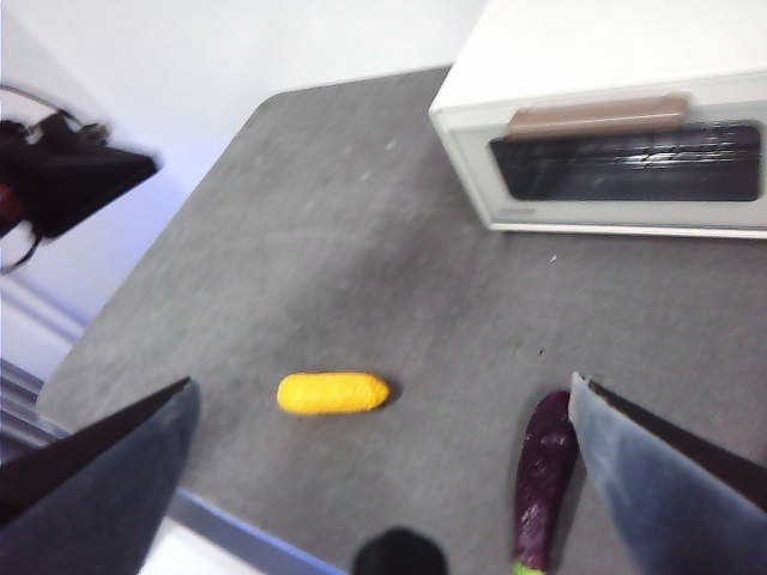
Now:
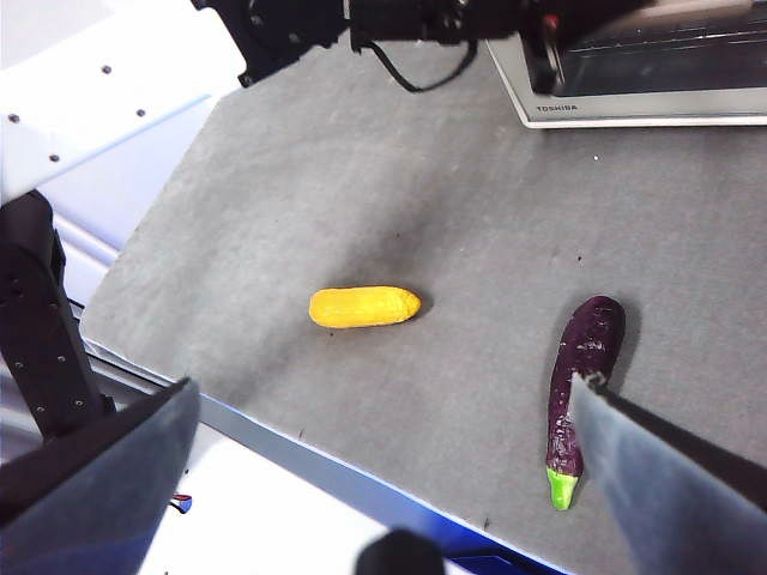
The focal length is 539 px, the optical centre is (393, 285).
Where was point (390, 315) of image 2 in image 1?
[358, 402]
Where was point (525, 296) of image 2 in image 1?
[491, 387]
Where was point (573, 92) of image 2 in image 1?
[535, 198]
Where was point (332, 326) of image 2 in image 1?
[300, 412]
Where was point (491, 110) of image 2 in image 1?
[458, 209]
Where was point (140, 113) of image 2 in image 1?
moved
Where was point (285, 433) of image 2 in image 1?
[248, 523]
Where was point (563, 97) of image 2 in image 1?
[526, 202]
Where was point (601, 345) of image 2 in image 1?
[562, 441]
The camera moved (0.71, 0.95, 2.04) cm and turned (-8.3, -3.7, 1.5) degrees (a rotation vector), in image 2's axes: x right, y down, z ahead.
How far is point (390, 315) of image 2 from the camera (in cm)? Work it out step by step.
Same point in image 1: (358, 402)
Lens distortion: small
Corrected for the turn = (358, 402) rotated by (8.3, 3.7, -1.5) degrees = (395, 322)
Shift in y = 322 - 315 = 7 px, too small to triangulate
Depth by eye ≈ 54.8 cm
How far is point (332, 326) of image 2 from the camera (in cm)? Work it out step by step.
Same point in image 1: (300, 412)
Lens distortion: small
Corrected for the turn = (300, 412) rotated by (8.3, 3.7, -1.5) degrees = (340, 333)
Shift in x = 340 - 332 = 8 px, too small to triangulate
Depth by eye ≈ 58.7 cm
